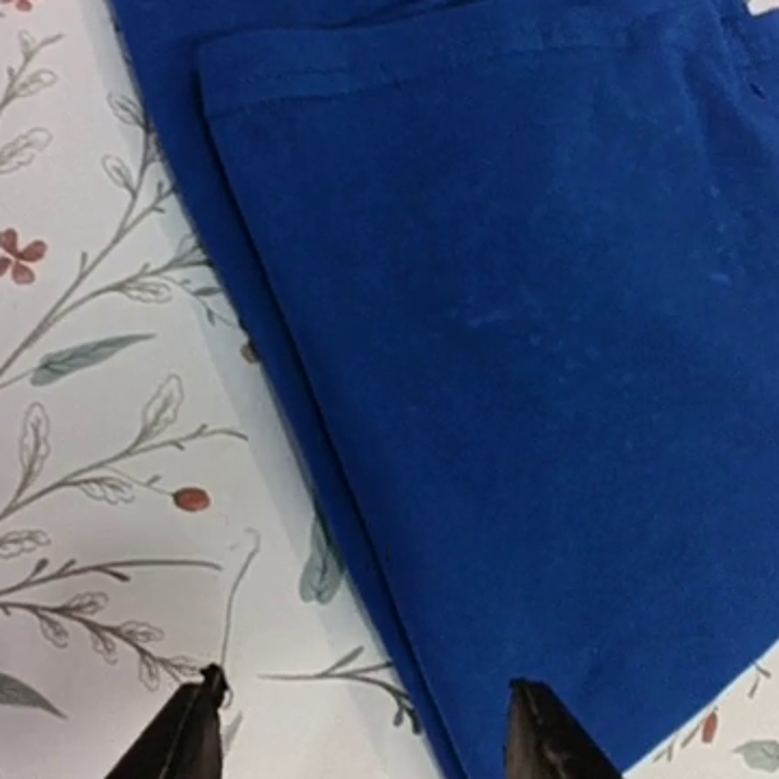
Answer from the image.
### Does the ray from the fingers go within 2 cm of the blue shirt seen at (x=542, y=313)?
no

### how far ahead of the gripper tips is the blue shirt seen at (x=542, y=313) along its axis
11.3 cm

